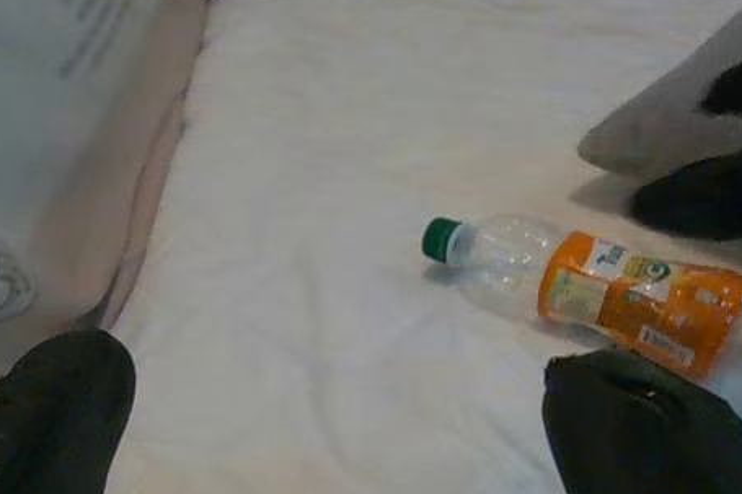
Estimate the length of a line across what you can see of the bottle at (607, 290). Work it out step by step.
Physical size: about 17.9 cm
Opposite edges: (427, 230), (734, 332)
Size in pixels = sqrt((734 - 427)^2 + (332 - 230)^2) = 324 px
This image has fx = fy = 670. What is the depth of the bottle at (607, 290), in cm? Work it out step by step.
Distance from the camera = focal length * physical size / size in pixels = 670 * 17.9 / 324 = 37.0 cm
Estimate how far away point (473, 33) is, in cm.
73.7
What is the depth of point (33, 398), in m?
0.076
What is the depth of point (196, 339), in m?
0.475
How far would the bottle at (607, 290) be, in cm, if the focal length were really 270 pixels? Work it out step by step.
Distance from the camera = focal length * physical size / size in pixels = 270 * 17.9 / 324 = 14.9 cm
